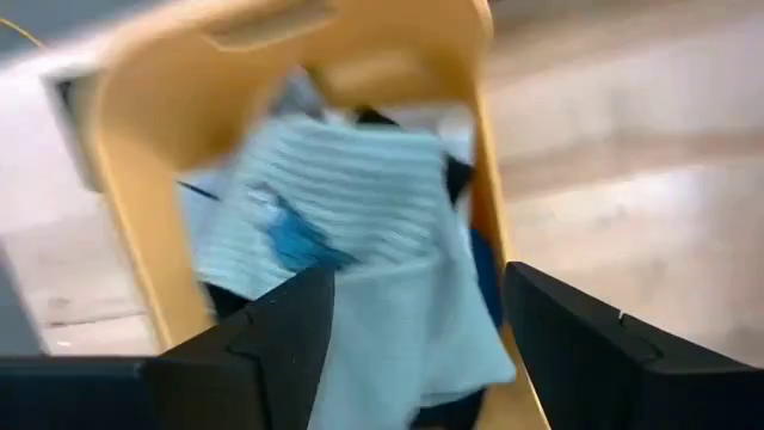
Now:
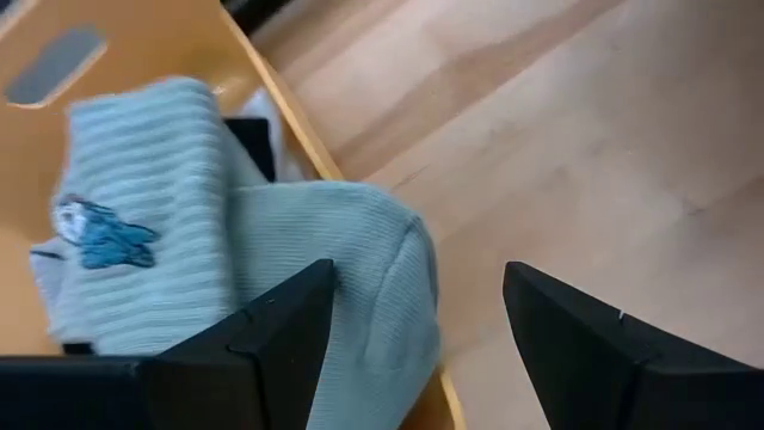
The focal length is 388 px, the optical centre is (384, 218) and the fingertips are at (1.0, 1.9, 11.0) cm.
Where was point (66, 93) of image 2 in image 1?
[271, 45]
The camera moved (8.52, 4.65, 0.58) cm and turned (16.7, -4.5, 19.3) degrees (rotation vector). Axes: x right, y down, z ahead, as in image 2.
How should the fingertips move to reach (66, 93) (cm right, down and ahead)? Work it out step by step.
Match in image 1: (271, 45)
Lens distortion: small
With the camera's turn undone = (271, 45) rotated by (-16.7, 4.5, -19.3) degrees = (281, 205)
Parallax in x = 281 - 66 = 215 px
Pixels from centre = 281 - 384 = -103 px
Depth = (focal length * move right - pixels from centre * move ahead) / parallax = (388 * 8.52 - (-103) * 0.58) / 215 = (3305.76 - (-59.74)) / 215 = 3365.5 / 215 = 15.7 cm
Right of the camera ~ -13.1 cm
Down from the camera ~ -5.1 cm
Offset = (right, down, depth) - fingertips = (-13.1, -5.1, 15.7) - (1.0, 1.9, 11.0) = (-14.1, -7.0, 4.7) cm
Would the fingertips close on that exact spot? no
